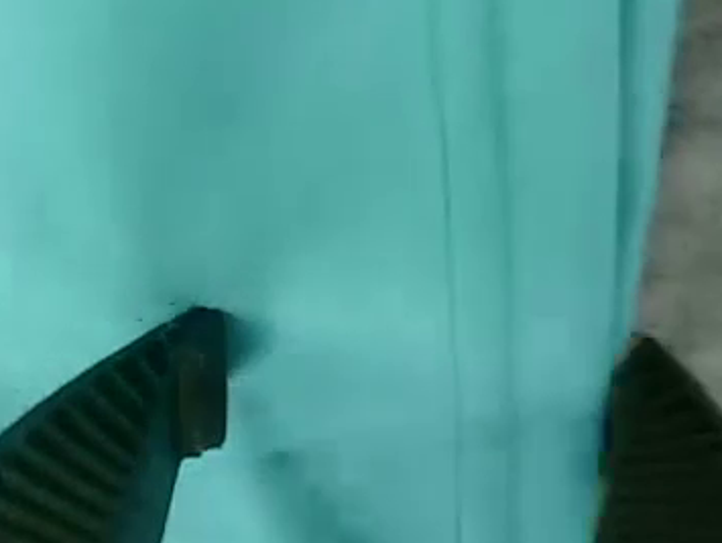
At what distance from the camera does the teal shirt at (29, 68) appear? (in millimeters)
Approximately 99 millimeters

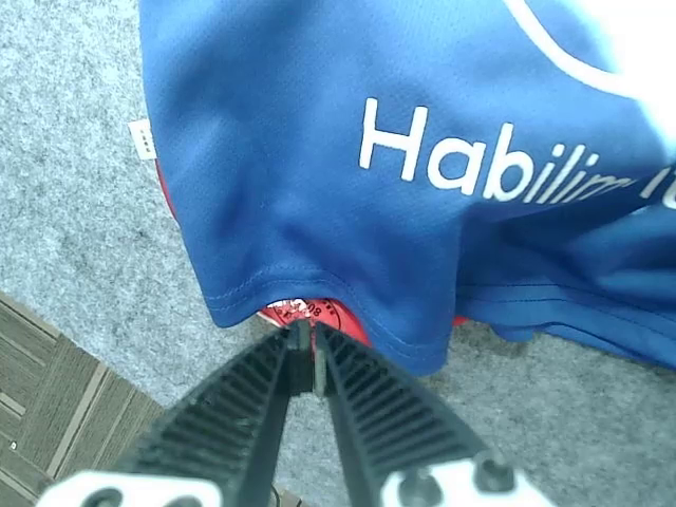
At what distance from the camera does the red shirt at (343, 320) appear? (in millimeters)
Approximately 203 millimeters

